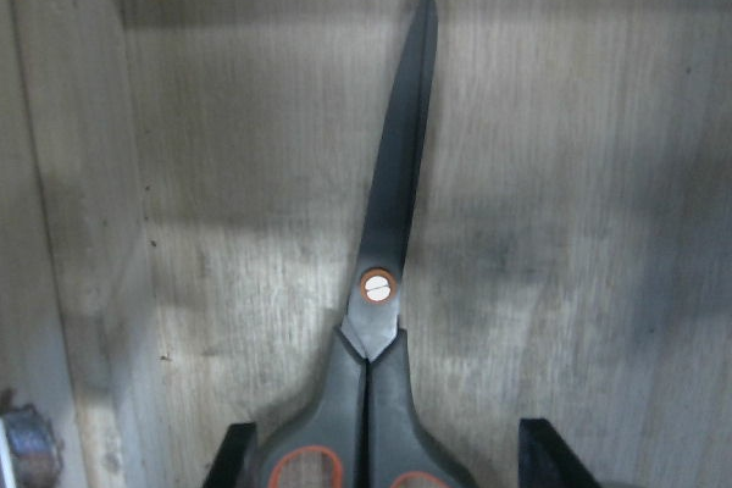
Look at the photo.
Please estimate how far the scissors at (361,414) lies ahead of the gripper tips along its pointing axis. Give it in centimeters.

1.9

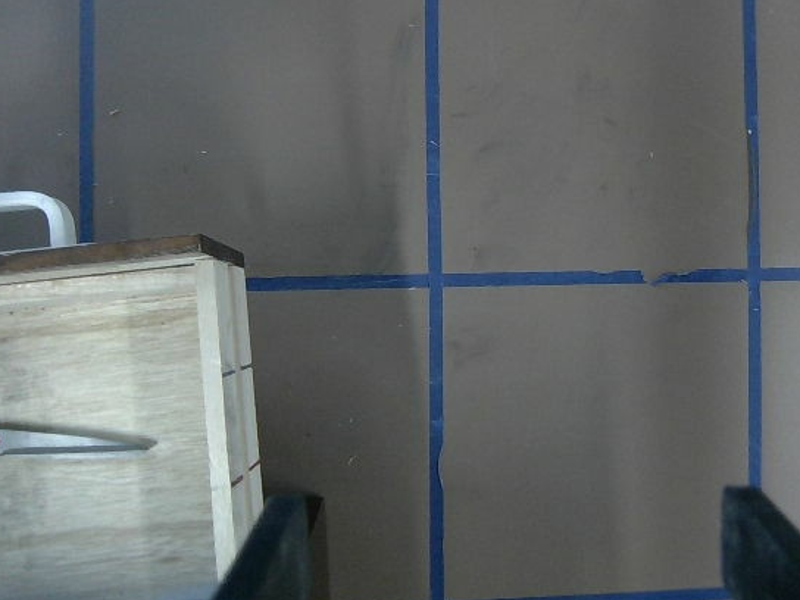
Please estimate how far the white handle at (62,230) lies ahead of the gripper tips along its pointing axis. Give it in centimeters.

18.8

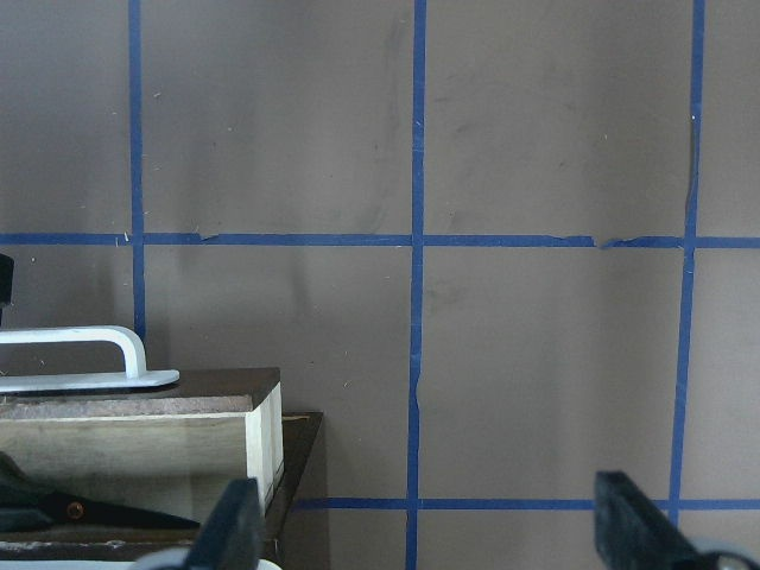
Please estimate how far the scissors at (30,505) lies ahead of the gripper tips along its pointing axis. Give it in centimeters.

17.4

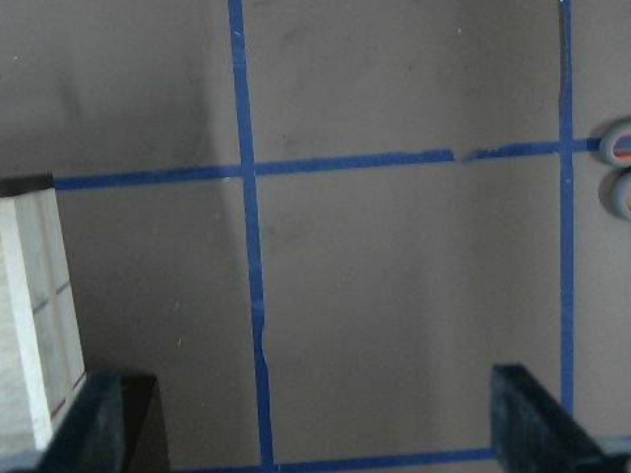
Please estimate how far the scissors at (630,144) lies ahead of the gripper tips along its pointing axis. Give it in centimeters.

30.2

